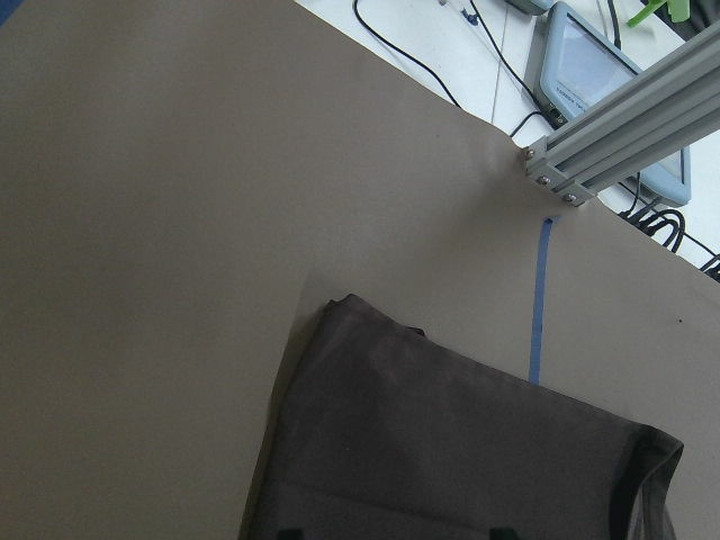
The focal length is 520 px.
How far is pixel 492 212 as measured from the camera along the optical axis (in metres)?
0.423

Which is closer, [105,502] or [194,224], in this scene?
[105,502]

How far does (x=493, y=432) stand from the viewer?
35.1cm

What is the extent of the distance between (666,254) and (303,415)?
43.8cm

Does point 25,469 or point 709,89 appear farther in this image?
point 709,89

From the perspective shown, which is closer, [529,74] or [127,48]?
[127,48]

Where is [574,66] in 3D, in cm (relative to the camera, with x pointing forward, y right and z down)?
(73.1, 29.9, -28.9)

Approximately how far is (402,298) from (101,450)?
195 mm

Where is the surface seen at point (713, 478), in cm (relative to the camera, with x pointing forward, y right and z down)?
(45.6, 31.0, 18.1)

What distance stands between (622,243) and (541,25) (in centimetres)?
43.8

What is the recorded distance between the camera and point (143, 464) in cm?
24.4

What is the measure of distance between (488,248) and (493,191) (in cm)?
5.4

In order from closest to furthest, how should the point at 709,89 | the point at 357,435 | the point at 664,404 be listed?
the point at 357,435, the point at 709,89, the point at 664,404

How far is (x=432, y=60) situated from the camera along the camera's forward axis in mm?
622

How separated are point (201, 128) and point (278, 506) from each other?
0.720 ft

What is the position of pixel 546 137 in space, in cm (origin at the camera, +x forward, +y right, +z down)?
(44.4, 15.8, -11.5)

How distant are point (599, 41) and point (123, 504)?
86.1 cm

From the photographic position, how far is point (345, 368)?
31.1 centimetres

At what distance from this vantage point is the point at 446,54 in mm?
639

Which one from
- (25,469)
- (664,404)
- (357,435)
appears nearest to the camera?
(25,469)

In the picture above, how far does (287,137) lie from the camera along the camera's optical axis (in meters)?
0.346

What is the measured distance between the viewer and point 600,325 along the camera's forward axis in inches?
17.53

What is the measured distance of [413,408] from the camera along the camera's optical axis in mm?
326
